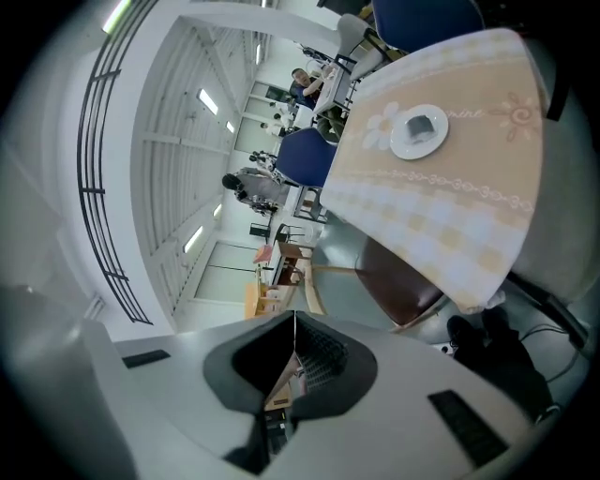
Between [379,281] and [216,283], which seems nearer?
[379,281]

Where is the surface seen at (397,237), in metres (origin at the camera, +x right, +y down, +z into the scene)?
(0.209, -0.010, 0.257)

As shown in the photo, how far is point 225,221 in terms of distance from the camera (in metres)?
5.35

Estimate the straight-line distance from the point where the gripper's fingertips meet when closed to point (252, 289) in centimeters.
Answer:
454.0

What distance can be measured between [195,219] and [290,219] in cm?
277.6

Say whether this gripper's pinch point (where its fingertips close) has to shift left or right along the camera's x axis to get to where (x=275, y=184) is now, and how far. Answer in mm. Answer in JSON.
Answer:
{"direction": "left", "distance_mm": 282}

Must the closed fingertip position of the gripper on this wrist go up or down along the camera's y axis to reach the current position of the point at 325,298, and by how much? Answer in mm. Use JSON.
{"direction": "down", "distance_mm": 575}

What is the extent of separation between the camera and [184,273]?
3.40 m

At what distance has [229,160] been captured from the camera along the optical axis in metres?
4.66

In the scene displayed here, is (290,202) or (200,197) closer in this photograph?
(290,202)

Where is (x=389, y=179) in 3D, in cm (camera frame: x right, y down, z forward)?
(22.1, -15.0, 28.6)

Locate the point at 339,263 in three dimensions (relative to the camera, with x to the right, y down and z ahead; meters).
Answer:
(0.438, 0.219, 1.397)

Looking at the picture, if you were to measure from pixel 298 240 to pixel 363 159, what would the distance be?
2.67 metres

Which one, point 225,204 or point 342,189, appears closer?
point 342,189

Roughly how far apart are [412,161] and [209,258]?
6079 millimetres

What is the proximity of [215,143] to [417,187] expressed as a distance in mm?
5116

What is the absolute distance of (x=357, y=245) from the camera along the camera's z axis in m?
1.21

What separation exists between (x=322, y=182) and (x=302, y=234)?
1875mm

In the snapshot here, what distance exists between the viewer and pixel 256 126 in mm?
4236

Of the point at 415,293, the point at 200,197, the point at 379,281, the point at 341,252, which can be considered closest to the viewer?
the point at 415,293

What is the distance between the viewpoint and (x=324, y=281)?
1.58 meters

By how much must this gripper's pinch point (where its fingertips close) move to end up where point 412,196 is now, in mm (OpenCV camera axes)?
(238, -145, 121)

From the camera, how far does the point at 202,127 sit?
244.2cm

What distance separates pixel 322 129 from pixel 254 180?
132.1cm

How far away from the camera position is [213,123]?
2.83 metres

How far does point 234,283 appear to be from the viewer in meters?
4.55

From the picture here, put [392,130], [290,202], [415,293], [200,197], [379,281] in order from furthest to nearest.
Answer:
1. [200,197]
2. [290,202]
3. [379,281]
4. [415,293]
5. [392,130]
